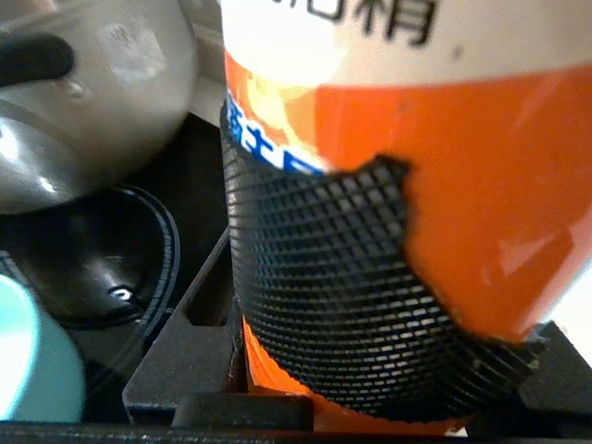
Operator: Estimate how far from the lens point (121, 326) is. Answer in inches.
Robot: 8.6
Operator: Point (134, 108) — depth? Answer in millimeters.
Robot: 287
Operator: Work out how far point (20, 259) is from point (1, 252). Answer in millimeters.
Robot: 19
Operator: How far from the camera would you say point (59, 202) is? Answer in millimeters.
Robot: 291
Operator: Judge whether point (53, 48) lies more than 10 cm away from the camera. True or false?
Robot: True
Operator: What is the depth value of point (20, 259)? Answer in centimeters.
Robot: 26.5
